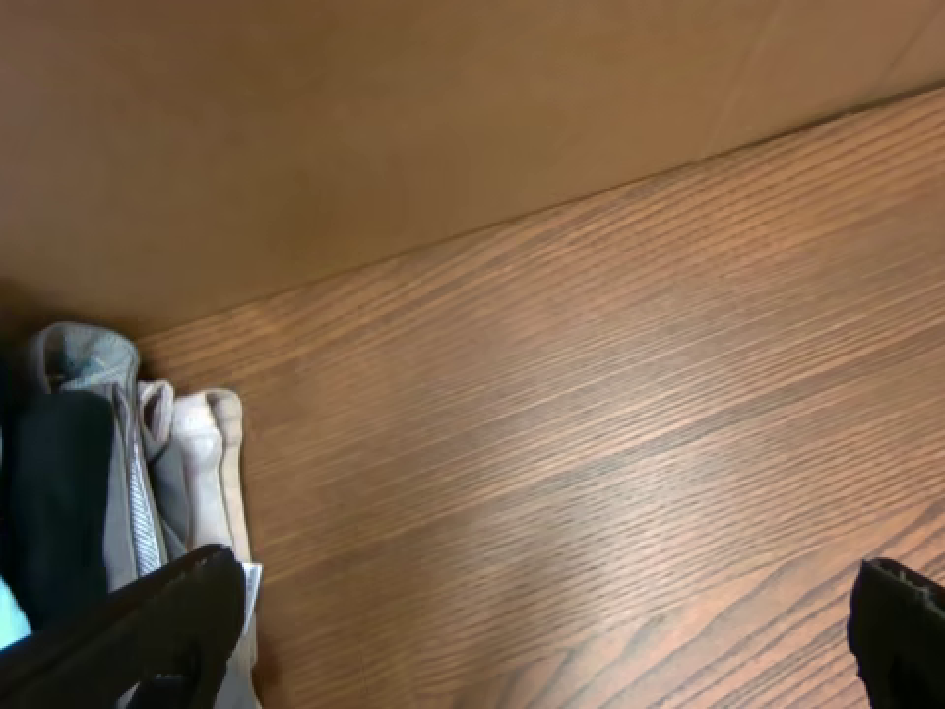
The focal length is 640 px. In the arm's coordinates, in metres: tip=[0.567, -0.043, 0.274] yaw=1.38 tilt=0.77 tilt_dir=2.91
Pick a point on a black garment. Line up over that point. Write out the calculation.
Black garment: pixel (60, 426)
Going straight down, the gripper lands at: (527, 569)
Error right in the picture ≈ -0.197 m
Error up in the picture ≈ 0.055 m
Picture right, in the arm's axes = (cos(yaw), sin(yaw)) = (cos(1.38), sin(1.38)) = (0.190, 0.982)
Picture up, in the arm's axes = (-sin(yaw), cos(yaw)) = (-0.982, 0.190)
Move = error right * picture right + error up * picture up = -0.197 * (0.190, 0.982) + 0.055 * (-0.982, 0.190) = (-0.091, -0.183) m
New position = tip + move = (0.567, -0.043) + (-0.091, -0.183) = (0.476, -0.226) m
Distance to move = sqrt((-0.091)^2 + (-0.183)^2) = 0.204 m
Lined up already (within 0.02 m)? 0.204 >= 0.02, so no
